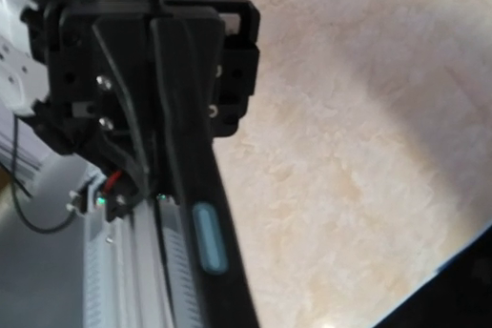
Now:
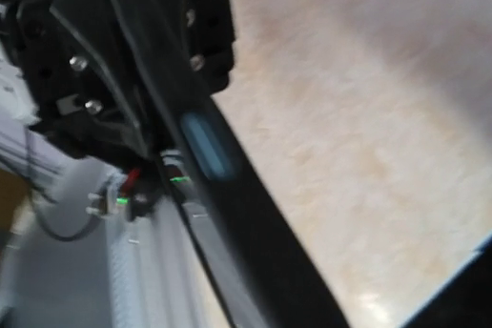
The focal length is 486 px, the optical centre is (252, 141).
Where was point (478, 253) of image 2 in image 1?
[436, 274]
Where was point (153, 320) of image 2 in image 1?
[123, 318]
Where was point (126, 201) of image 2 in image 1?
[106, 201]
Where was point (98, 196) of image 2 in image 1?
[78, 195]
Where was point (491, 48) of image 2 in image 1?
[466, 90]
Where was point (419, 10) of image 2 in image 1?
[403, 50]
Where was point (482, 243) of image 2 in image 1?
[441, 266]
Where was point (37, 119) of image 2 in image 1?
[32, 113]
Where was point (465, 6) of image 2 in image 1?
[446, 50]
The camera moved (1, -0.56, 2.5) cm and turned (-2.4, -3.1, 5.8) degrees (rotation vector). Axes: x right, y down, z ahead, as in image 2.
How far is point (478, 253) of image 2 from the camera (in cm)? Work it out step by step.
Match in image 1: (436, 274)
Lens distortion: too large to triangulate
Estimated depth ≈ 23.5 cm
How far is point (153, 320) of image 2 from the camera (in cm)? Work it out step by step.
Match in image 1: (123, 318)
Lens distortion: too large to triangulate
Estimated depth ≈ 43.2 cm
